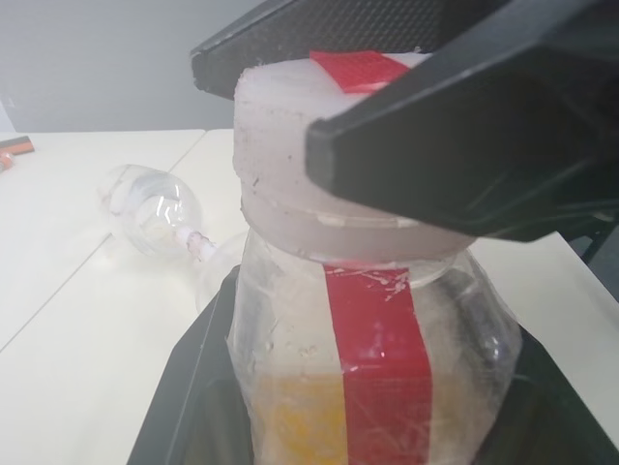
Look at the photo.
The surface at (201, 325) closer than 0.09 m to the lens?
Yes
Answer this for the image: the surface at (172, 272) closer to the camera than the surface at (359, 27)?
No
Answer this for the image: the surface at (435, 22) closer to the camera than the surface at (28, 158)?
Yes
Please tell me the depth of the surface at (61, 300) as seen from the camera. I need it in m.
0.285
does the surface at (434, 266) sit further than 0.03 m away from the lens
Yes
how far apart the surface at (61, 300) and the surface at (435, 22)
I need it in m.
0.311
